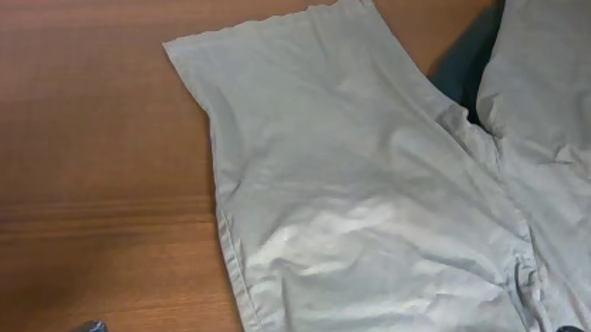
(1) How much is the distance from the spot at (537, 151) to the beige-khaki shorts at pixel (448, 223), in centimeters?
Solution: 12.7 centimeters
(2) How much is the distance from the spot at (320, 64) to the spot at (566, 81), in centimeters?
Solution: 26.6 centimeters
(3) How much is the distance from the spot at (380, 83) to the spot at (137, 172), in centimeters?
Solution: 26.6 centimeters
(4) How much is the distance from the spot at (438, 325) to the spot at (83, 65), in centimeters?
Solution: 45.6 centimeters
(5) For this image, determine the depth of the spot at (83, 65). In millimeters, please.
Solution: 530 millimeters
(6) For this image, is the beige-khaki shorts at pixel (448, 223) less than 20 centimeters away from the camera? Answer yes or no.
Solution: No
